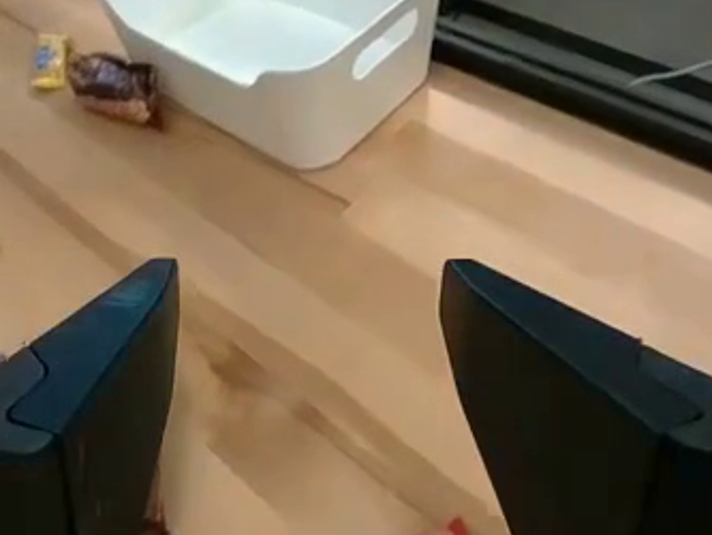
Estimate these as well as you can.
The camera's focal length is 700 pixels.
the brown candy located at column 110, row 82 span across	36 mm
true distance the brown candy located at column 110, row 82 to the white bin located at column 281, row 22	134 mm
